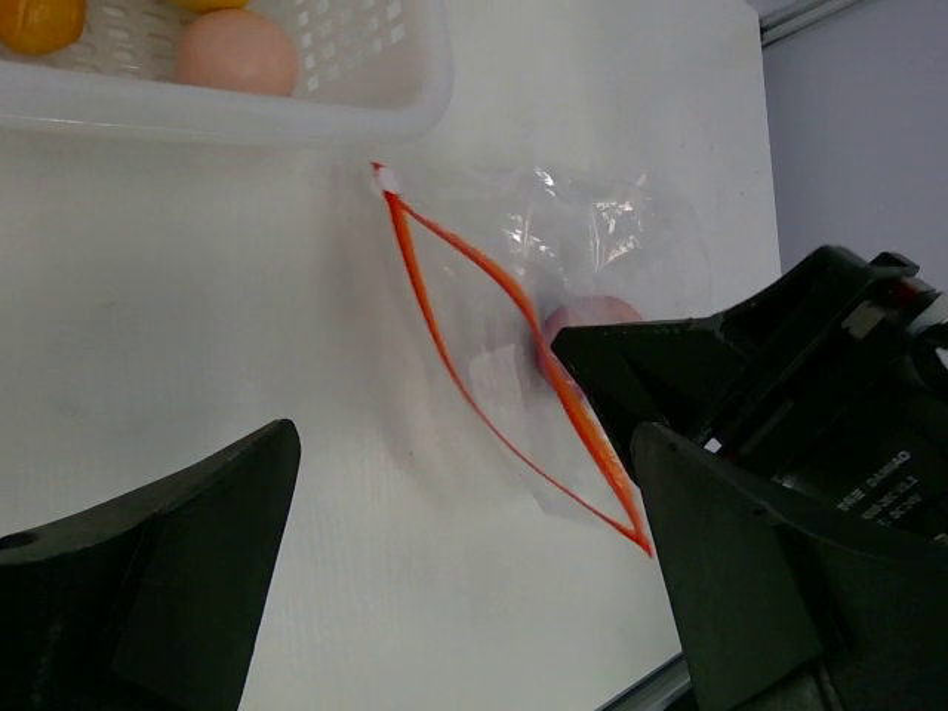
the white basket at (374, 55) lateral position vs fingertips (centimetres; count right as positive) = -4.5
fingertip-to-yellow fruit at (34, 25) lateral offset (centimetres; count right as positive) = -16.4
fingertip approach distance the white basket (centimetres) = 18.6
